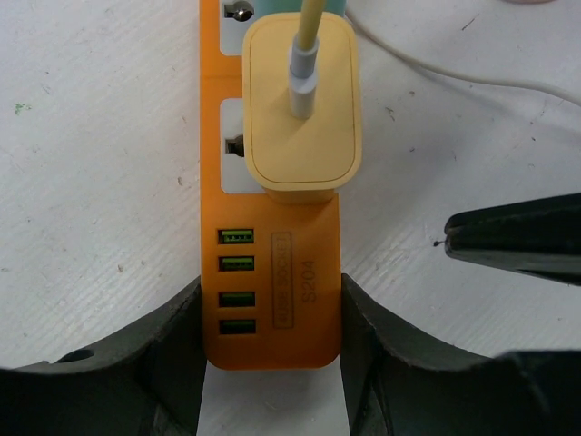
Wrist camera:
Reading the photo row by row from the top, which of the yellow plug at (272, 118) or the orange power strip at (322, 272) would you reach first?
the yellow plug

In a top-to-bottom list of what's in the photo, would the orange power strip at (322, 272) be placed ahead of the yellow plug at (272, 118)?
no

